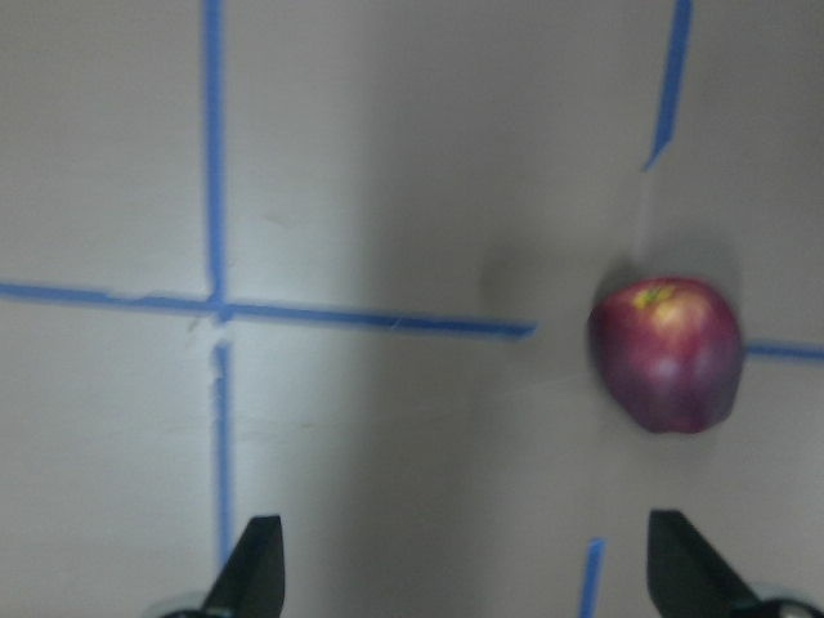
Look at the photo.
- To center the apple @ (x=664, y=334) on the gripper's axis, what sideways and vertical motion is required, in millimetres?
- Right 108 millimetres / up 32 millimetres.
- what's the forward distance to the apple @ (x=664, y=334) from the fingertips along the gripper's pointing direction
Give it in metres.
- Roughly 0.135 metres.
